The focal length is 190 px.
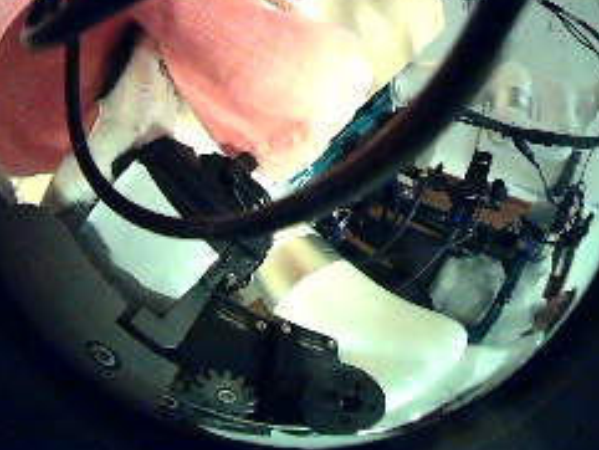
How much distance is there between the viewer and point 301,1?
9.8 centimetres

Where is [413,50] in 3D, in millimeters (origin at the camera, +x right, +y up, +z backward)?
(278, 338, -253)

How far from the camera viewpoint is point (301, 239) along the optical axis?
0.231 metres

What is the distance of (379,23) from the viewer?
165mm

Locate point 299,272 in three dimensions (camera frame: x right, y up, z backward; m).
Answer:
(0.000, -0.048, -0.208)

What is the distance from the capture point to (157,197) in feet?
0.585

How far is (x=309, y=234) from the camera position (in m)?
0.243

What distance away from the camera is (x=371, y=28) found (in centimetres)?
16.5

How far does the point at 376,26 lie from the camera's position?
16.6cm

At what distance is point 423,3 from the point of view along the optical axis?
0.179 m

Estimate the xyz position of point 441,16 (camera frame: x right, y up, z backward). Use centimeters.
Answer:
(49.7, 54.9, -24.2)

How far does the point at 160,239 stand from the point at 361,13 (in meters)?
0.419

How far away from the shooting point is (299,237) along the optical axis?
0.233 meters
